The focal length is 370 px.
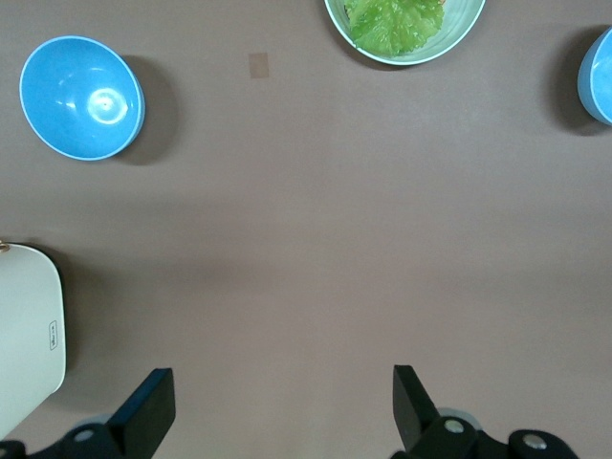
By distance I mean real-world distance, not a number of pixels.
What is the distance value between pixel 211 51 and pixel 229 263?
27.8cm

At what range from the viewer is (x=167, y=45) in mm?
458

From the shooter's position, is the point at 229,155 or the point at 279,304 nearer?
the point at 229,155

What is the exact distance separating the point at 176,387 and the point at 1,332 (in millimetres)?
247

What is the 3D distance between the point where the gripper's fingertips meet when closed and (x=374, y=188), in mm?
374

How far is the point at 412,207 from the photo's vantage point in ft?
1.68

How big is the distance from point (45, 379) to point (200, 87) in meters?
0.44

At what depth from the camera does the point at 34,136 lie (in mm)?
479

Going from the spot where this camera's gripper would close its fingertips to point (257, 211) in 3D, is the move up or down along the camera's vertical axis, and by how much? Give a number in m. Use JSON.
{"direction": "up", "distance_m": 0.092}

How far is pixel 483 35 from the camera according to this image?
0.46 m

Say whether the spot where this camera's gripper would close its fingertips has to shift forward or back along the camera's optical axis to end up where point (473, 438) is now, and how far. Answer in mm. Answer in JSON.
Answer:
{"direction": "back", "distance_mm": 66}

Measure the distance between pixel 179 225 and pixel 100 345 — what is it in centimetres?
22.6

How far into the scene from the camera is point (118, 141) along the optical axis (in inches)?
17.90

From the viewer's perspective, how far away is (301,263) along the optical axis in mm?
526

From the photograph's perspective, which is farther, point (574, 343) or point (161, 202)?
point (574, 343)

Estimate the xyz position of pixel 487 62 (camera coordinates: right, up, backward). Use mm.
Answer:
(228, 219, -470)

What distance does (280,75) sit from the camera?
46.8 centimetres

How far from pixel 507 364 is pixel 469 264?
0.597ft

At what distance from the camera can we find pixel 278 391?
0.57m

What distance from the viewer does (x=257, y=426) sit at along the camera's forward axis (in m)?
0.59

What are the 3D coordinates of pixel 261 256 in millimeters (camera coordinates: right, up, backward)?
(-67, -32, -522)

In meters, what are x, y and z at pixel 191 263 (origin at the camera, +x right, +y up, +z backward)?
(-0.165, -0.042, -0.522)

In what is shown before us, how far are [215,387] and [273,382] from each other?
0.09 m

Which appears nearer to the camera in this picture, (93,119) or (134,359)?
(93,119)

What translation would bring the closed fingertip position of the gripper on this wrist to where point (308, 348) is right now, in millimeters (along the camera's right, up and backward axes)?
(9, -110, -393)

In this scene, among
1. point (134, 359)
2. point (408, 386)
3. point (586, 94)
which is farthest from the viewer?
point (134, 359)

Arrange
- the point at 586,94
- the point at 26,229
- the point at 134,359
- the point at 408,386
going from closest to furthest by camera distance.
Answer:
1. the point at 408,386
2. the point at 586,94
3. the point at 26,229
4. the point at 134,359
